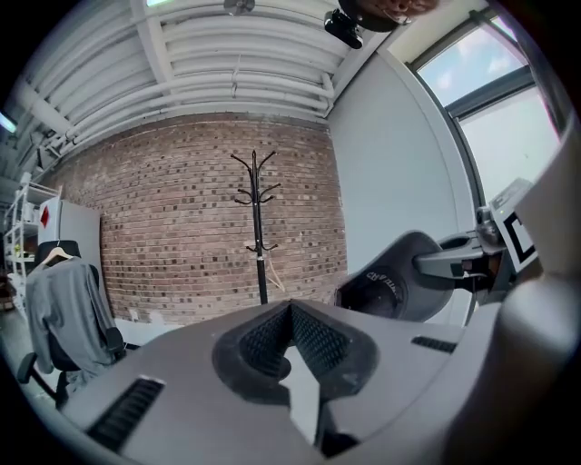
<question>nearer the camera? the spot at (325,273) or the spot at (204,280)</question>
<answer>The spot at (204,280)</answer>
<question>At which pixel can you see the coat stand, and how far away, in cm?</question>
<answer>(256,226), 98.4 cm</answer>
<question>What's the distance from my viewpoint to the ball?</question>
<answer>Not in this picture</answer>
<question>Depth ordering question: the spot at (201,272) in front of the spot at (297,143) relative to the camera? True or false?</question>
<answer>True</answer>
